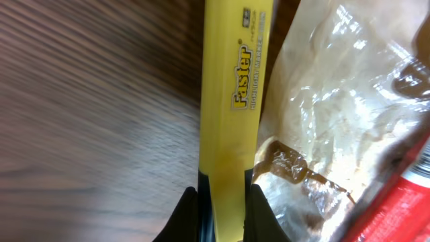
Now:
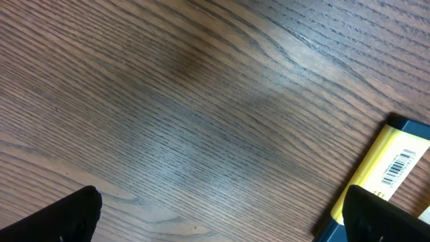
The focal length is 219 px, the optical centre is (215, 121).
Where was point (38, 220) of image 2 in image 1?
on the gripper
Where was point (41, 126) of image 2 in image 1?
out of view
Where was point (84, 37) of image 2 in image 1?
out of view
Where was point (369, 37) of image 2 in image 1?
out of view
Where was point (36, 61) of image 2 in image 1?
out of view
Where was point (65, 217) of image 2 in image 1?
on the gripper
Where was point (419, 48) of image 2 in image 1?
out of view
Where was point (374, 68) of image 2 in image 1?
out of view
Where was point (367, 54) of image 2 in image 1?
out of view
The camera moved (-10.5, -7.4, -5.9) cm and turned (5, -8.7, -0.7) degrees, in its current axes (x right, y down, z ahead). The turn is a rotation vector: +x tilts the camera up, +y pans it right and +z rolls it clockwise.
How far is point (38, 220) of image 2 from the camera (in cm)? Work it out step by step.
Same point in image 1: it moves with the camera, so can't triangulate
Depth ~ 6.4 cm
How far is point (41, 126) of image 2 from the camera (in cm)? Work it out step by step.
Same point in image 1: out of view, so can't triangulate
Depth ~ 16.6 cm
